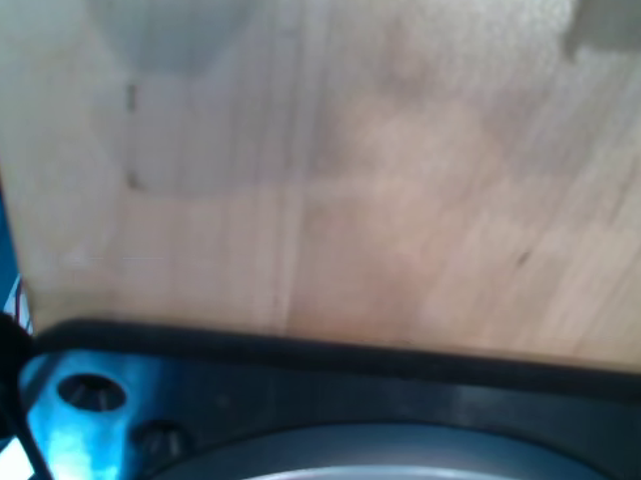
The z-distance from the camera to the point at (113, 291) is 5.2 inches.
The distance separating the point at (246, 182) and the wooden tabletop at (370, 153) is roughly 0.7 inches.
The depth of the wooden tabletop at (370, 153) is 4.4 inches.
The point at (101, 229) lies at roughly 4.8 inches from the camera.
